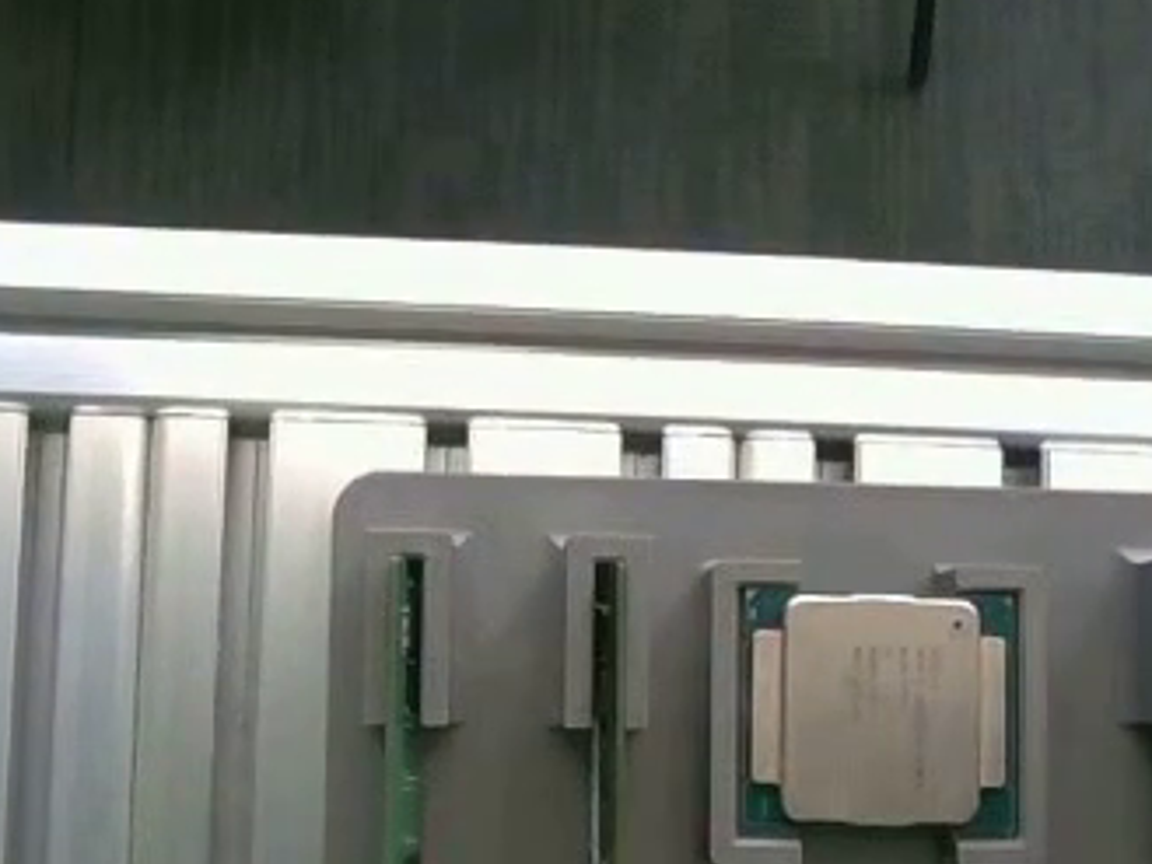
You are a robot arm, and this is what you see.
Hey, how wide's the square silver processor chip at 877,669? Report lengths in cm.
3.8 cm
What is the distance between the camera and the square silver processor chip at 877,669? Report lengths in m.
0.261 m
